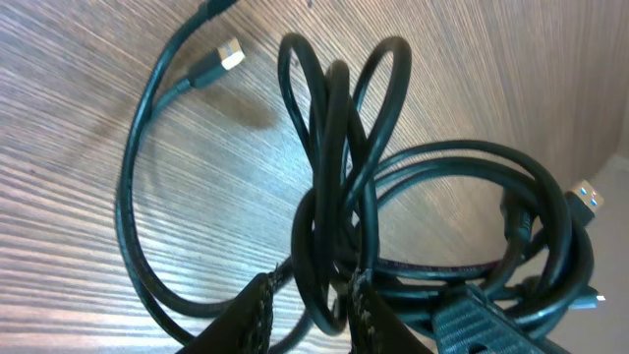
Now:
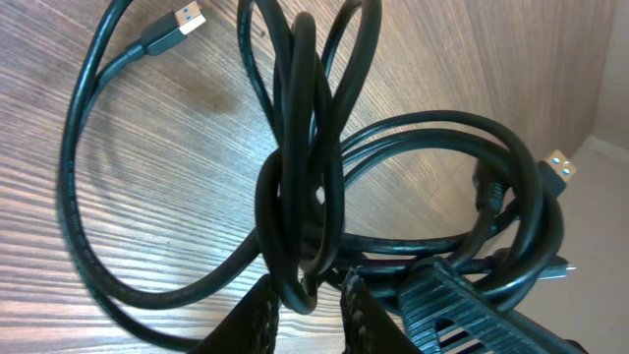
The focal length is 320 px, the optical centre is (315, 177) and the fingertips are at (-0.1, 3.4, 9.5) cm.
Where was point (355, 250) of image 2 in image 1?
[389, 275]
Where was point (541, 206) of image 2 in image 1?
[570, 237]
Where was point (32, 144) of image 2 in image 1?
[89, 165]
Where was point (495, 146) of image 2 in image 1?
[522, 175]
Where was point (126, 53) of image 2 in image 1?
[175, 87]
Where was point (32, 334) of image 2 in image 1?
[74, 342]
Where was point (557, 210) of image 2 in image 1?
[586, 241]
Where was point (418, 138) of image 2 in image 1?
[446, 165]
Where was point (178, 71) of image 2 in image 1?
[218, 99]
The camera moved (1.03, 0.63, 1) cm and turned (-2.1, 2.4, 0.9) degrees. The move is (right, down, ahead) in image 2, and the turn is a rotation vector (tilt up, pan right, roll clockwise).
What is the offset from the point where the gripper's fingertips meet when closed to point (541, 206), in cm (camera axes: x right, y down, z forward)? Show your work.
In image 1: (570, 237)
Lens distortion: small, but the shift is too small to rely on once the turn is undone
Depth ≈ 11.2 cm
Right of the camera = (x − centre x) × depth / focal length = (541 − 315) × 11.2 / 320 = 7.9 cm
Down from the camera = (y − centre y) × depth / focal length = (206 − 177) × 11.2 / 320 = 1.0 cm
From the fingertips = (right, down, depth) − fingertips = (7.9, 1.0, 11.2) − (-0.1, 3.4, 9.5) = (8.0, -2.4, 1.7) cm
Would the fingertips close on that exact spot? no
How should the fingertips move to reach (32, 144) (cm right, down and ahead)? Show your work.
In image 1: (89, 165)
Lens distortion: small
With the camera's turn undone = (89, 165) rotated by (2.1, -2.4, -0.9) degrees = (68, 156)
Shift in x = 68 − 32 = 36 px
Pixels from centre = 68 − 315 = -247 px
Depth = (focal length × move right − pixels from centre × move ahead) / shift = (320 × 1.03 − (-247) × 1) / 36 = (329.6 − (-247)) / 36 = 576.6 / 36 = 16.0 cm
Right of the camera ≈ -14.3 cm
Down from the camera ≈ -1.7 cm
From the fingertips = (right, down, depth) − fingertips = (-14.3, -1.7, 16.0) − (-0.1, 3.4, 9.5) = (-14.2, -5.1, 6.5) cm
Would the fingertips close on that exact spot? no
